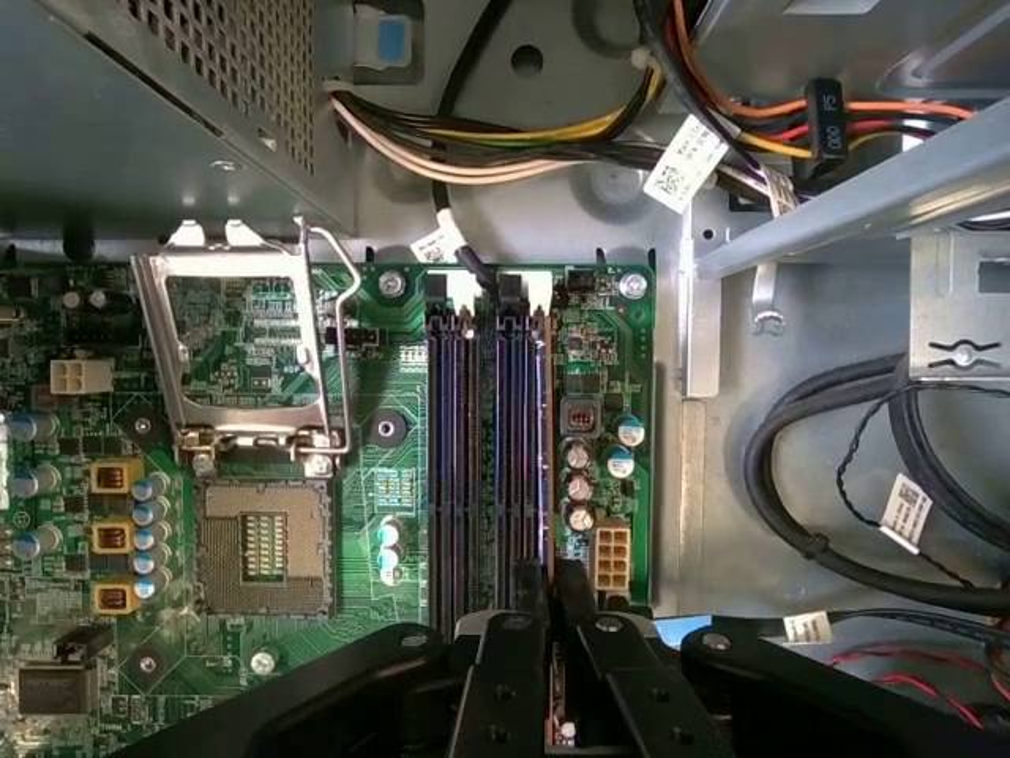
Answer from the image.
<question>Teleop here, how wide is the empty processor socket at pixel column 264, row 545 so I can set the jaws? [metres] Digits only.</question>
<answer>0.039</answer>
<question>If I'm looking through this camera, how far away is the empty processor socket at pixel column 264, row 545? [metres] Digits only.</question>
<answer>0.191</answer>
